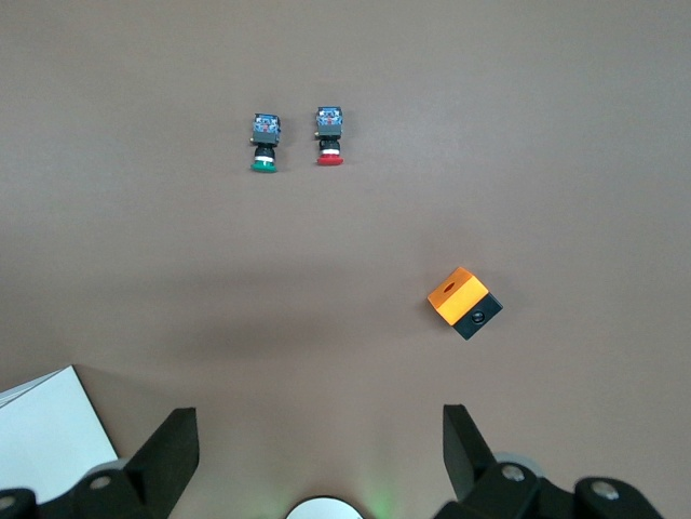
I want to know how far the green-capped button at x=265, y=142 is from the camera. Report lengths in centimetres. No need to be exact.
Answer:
Roughly 60 centimetres from the viewpoint.
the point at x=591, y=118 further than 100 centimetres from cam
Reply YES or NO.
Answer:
NO.
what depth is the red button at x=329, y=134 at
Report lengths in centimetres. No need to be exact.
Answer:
Approximately 60 centimetres.
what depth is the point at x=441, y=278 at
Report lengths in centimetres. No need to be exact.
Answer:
Estimated at 66 centimetres.
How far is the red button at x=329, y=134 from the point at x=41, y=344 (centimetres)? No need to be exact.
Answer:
Somewhere around 58 centimetres.
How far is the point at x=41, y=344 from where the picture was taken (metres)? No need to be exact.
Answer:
Looks like 0.68 metres.
